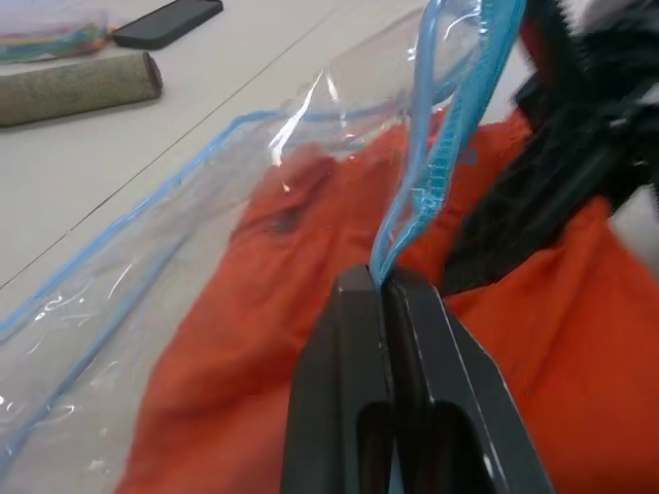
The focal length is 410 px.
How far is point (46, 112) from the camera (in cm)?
35.4
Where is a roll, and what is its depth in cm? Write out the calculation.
Position in the image: (78, 87)
Endpoints: (74, 65), (82, 111)
Size in pixels = √((82 − 74)² + (111 − 65)²) = 47 px
Actual size ≈ 3.8 cm
Distance = focal length × actual size / size in pixels = 410 × 3.8 / 47 = 33.1 cm
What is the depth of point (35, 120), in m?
0.356
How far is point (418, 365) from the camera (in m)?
0.061
